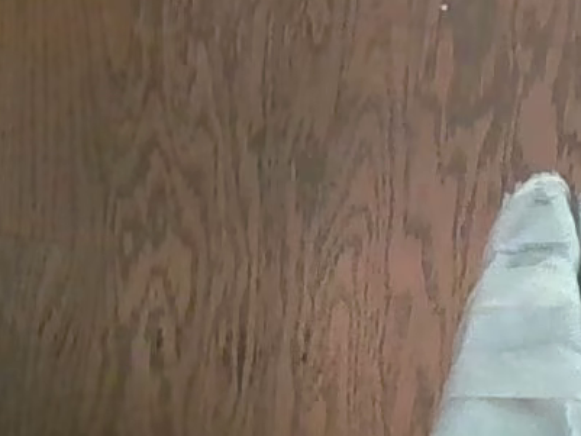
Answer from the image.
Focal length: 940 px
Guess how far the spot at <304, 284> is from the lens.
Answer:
58.2 centimeters
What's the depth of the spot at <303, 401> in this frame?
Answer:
58.3 centimeters
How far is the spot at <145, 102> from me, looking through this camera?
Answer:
60.0 centimeters
